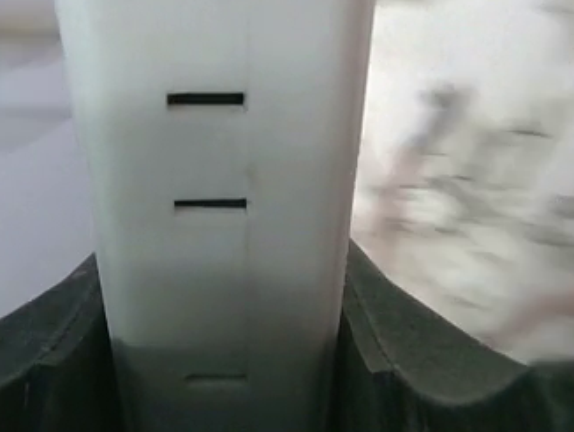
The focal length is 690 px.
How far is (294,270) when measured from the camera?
82mm

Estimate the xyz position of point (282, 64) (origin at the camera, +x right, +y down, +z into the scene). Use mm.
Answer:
(0, -14, 64)

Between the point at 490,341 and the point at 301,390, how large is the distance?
142 mm

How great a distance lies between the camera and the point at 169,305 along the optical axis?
84 millimetres

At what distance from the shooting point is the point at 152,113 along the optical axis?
6.6 centimetres

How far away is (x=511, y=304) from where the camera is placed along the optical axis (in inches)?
8.37

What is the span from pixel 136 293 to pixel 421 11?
188 millimetres

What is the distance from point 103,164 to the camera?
7.0cm

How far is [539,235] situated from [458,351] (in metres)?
0.13

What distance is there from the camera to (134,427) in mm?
99

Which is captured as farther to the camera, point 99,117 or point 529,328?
point 529,328

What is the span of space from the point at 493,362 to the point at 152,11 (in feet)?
0.17

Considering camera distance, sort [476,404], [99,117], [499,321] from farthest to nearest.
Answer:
[499,321]
[99,117]
[476,404]

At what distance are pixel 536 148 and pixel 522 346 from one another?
0.192 ft

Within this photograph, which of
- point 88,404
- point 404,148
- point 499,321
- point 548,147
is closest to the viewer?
point 88,404

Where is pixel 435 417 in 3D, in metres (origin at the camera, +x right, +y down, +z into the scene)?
(0.009, 0.013, 0.045)

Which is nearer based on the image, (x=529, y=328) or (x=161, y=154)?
(x=161, y=154)

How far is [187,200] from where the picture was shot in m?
0.07

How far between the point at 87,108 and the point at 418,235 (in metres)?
0.20

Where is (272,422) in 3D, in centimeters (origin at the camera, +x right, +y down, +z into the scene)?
(-0.2, 2.8, 9.8)

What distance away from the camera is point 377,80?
0.27 metres

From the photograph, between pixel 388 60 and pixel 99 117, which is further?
pixel 388 60

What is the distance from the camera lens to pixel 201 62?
0.207 ft
